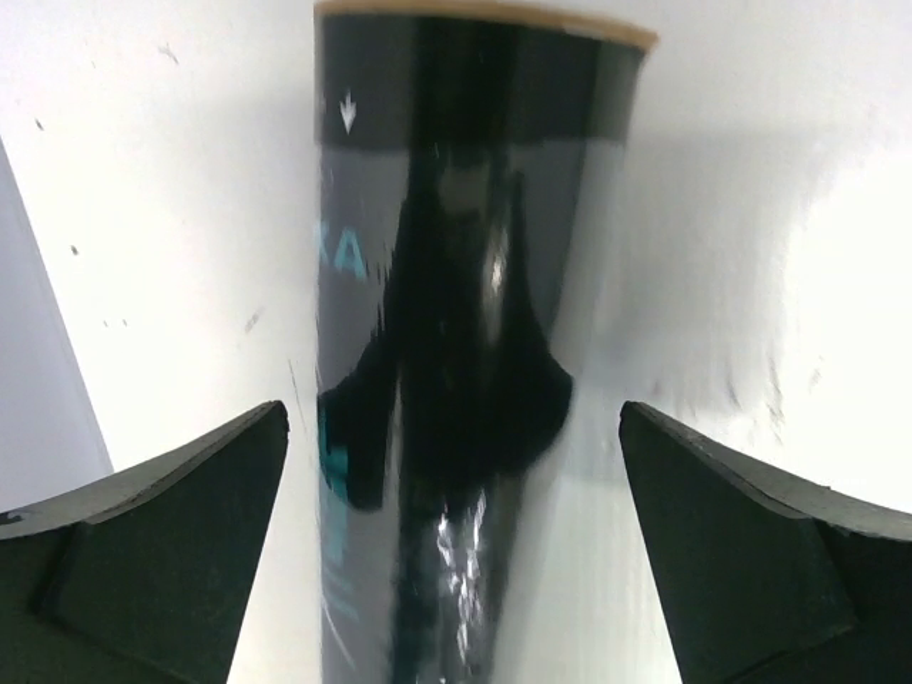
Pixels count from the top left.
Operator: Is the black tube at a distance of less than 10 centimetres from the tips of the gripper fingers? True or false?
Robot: true
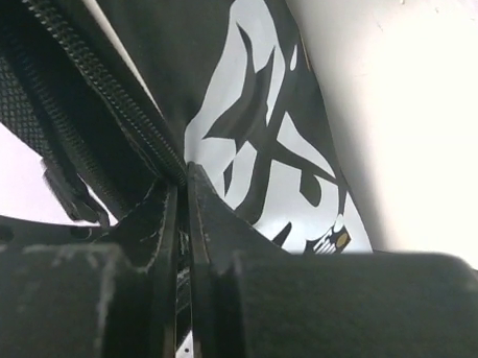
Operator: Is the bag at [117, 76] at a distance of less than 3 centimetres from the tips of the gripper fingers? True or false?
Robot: false
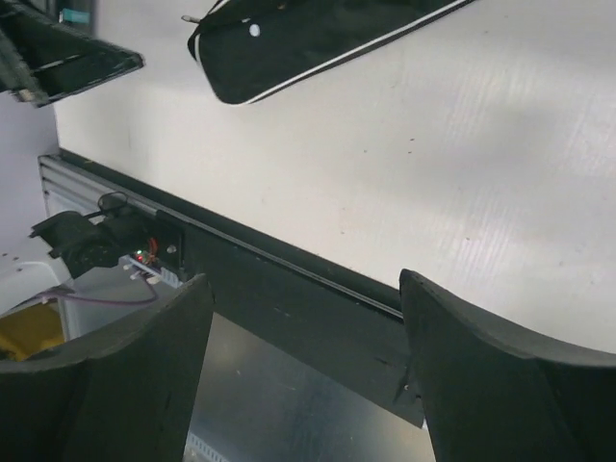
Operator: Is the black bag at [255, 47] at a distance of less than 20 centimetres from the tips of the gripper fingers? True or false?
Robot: false
